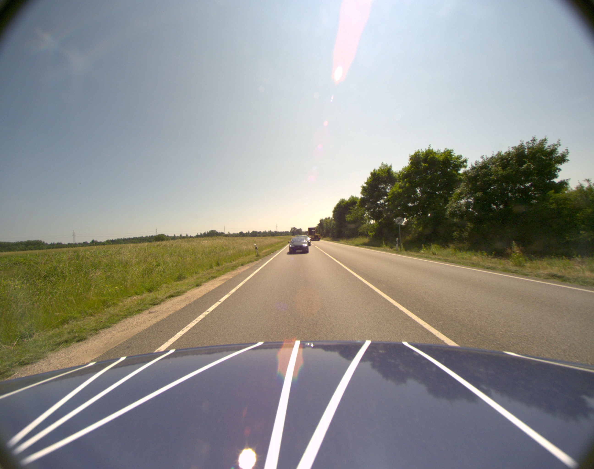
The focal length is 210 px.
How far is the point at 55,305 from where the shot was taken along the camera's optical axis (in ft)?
18.4

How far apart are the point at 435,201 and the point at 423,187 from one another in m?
2.14

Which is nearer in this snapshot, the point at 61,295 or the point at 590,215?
the point at 61,295

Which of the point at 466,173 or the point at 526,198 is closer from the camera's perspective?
the point at 526,198

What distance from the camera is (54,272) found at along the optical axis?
24.4 ft

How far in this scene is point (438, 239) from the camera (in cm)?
1798

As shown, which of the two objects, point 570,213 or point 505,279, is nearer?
point 505,279

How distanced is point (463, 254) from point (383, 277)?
8.65 m

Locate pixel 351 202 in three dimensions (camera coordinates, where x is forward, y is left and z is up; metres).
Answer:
(48.62, -12.49, 8.11)

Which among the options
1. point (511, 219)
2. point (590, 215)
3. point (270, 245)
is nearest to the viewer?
point (590, 215)

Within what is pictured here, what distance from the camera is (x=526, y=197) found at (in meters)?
12.5

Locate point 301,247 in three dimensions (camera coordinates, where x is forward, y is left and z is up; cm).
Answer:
(1777, -24, -88)

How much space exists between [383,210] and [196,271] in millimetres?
24829

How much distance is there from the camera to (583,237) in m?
8.80

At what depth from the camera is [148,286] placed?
764 centimetres

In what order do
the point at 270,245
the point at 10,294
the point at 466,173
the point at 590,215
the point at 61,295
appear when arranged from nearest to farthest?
the point at 10,294 < the point at 61,295 < the point at 590,215 < the point at 466,173 < the point at 270,245

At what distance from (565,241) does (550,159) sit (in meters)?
5.94

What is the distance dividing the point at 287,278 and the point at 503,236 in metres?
13.5

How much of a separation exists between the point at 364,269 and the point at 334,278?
2247mm

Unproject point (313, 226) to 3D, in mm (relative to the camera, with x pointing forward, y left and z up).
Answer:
(65258, -4746, 3149)

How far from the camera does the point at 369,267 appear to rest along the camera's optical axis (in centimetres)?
975

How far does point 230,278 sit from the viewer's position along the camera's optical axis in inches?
356

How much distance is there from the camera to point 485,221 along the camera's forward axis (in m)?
13.9
